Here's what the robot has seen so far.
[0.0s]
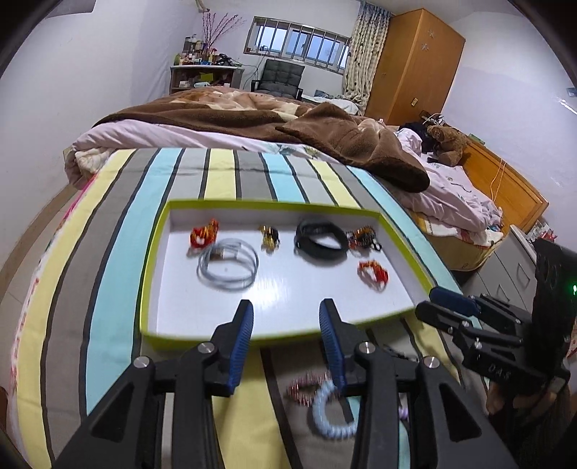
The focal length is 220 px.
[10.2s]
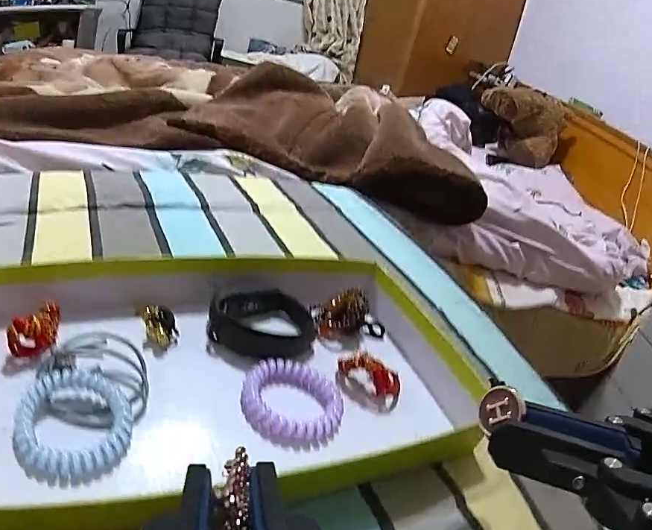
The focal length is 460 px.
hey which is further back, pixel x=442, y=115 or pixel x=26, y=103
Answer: Pixel x=442, y=115
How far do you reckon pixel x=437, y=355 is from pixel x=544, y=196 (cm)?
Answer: Approximately 124.9 centimeters
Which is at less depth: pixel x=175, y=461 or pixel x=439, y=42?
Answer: Pixel x=175, y=461
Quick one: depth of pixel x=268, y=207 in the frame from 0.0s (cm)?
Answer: Approximately 25.0 centimeters
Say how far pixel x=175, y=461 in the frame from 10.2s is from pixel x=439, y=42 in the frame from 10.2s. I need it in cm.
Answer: Approximately 224.6 centimeters
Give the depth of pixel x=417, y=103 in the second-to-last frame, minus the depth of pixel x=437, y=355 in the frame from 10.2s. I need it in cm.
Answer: 119.6 centimeters
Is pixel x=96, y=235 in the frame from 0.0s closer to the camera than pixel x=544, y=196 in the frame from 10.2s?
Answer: Yes
